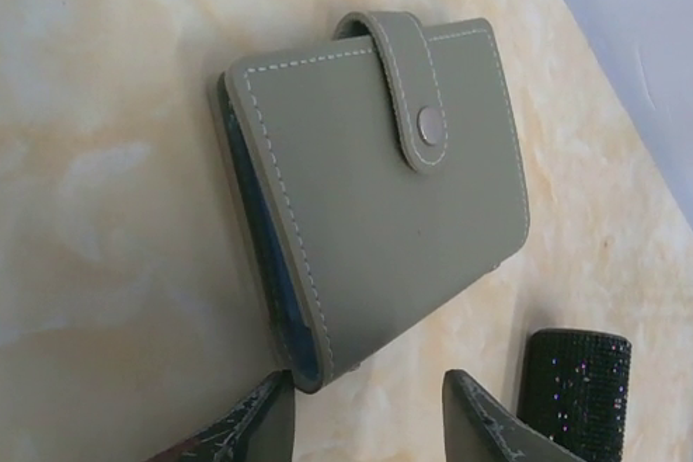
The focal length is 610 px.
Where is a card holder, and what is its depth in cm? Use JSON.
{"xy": [378, 193], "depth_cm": 15.3}
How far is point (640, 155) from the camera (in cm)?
34.8
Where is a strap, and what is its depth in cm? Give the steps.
Location: (410, 79)
Edges: (370, 12), (445, 153)
Apparent size = sqrt((445 - 370)^2 + (153 - 12)^2) = 160 px
Real size: about 4.1 cm
Depth = focal length * real size / apparent size = 610 * 4.1 / 160 = 15.6 cm
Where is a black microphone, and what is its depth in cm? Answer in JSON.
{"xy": [580, 396], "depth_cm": 23.0}
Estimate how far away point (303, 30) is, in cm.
15.2
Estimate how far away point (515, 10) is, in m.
0.23
